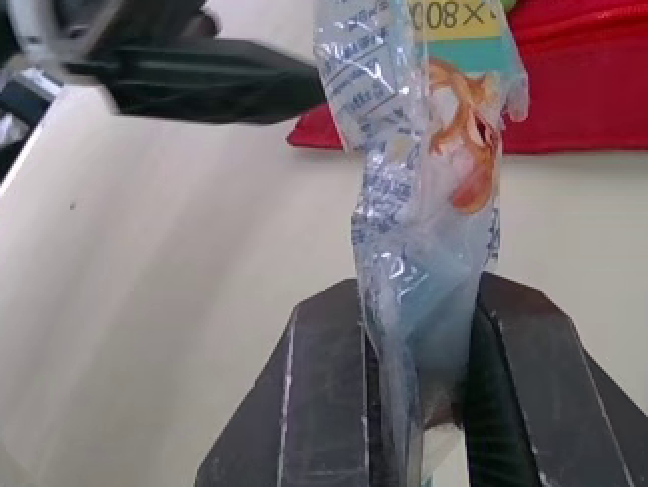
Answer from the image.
How far are point (399, 220) and point (611, 26) from each other?
A: 4.7 cm B: 19.2 cm C: 9.4 cm D: 2.3 cm
B
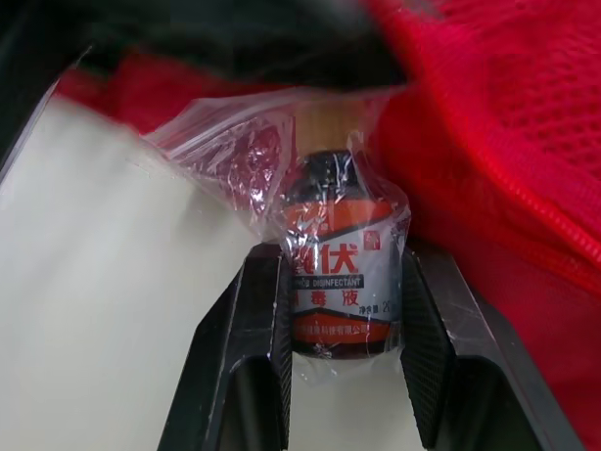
How far are point (443, 292) and point (228, 106) from each other?
A: 24.0 cm B: 7.0 cm C: 12.9 cm D: 3.7 cm
B
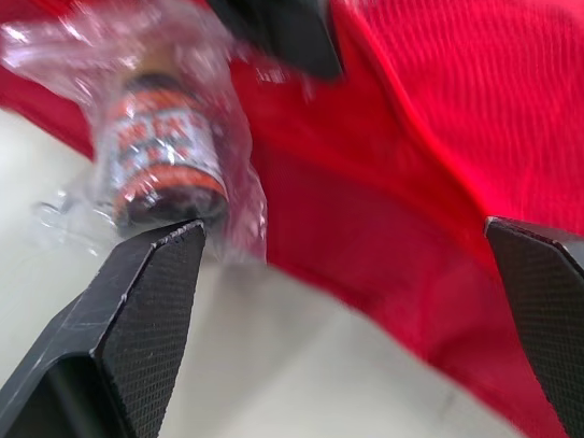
How far are point (164, 128) and point (141, 335) from each other?
A: 2.8 cm B: 10.3 cm C: 5.3 cm
C
